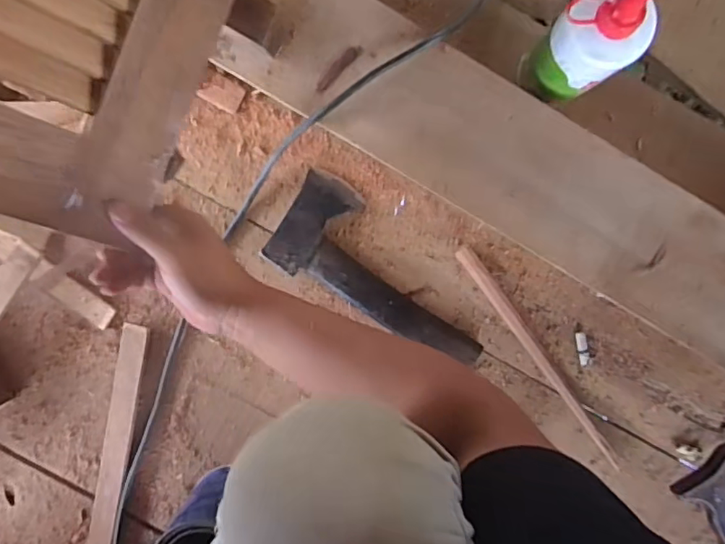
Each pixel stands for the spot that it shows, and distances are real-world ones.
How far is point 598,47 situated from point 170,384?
55.4 centimetres

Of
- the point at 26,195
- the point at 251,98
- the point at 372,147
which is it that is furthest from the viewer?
the point at 251,98

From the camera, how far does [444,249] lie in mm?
624

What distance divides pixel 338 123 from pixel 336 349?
220 millimetres

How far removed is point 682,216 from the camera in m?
0.519

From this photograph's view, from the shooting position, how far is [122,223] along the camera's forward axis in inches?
16.74

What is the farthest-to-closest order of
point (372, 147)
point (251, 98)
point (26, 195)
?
point (251, 98) > point (372, 147) > point (26, 195)

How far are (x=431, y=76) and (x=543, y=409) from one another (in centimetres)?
38.7

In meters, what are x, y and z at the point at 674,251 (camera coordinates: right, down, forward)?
(0.293, -0.019, 0.527)

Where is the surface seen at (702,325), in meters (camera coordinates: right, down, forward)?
(0.329, 0.051, 0.543)

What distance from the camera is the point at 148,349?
64.8 centimetres

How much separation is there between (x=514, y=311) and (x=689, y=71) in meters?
0.319

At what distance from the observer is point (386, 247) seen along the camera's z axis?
0.628m

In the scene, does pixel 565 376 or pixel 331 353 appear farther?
pixel 565 376

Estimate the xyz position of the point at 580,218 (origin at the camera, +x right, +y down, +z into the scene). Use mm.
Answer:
(206, -51, 532)

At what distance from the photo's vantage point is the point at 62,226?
41.1cm

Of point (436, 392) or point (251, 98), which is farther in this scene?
point (251, 98)

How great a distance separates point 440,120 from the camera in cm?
52.5

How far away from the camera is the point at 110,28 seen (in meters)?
0.403

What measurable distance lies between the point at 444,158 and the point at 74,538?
0.624 m

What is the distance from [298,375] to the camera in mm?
465

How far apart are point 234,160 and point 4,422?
41.8 centimetres

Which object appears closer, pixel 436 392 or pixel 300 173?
pixel 436 392
